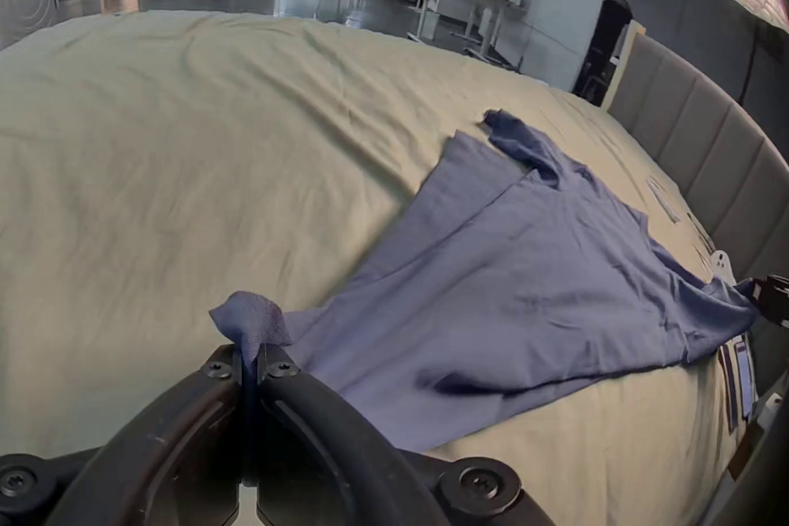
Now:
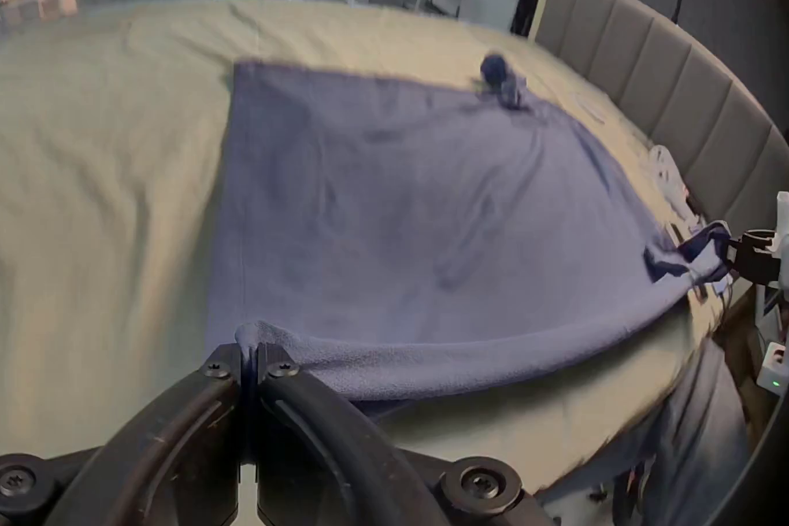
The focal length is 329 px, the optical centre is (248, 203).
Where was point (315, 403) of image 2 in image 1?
on the gripper
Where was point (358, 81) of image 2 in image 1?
[458, 156]
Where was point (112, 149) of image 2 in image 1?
[145, 216]
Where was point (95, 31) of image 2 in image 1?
[149, 39]
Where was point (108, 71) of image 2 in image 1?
[156, 93]
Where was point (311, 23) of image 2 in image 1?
[394, 67]
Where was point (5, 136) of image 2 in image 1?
[18, 161]
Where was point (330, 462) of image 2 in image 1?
on the gripper
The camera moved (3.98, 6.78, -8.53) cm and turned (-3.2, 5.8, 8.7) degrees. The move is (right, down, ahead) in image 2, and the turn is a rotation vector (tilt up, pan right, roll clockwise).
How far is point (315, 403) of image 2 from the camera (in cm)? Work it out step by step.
Same point in image 1: it moves with the camera, so can't triangulate
Depth: about 6.9 cm
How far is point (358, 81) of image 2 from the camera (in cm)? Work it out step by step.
Same point in image 1: (458, 156)
Lens distortion: too large to triangulate
Depth: about 43.8 cm
